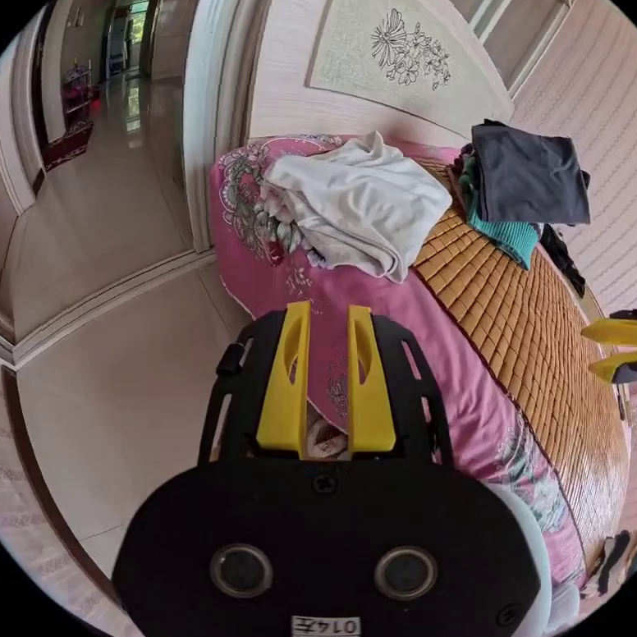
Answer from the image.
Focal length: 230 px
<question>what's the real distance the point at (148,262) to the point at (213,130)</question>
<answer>Around 0.611 m</answer>
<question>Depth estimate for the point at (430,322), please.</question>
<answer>Around 0.283 m</answer>
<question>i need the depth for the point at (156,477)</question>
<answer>Around 0.535 m</answer>
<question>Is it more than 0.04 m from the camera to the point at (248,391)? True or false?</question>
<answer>True</answer>
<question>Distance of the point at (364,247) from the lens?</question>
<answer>Around 0.280 m</answer>
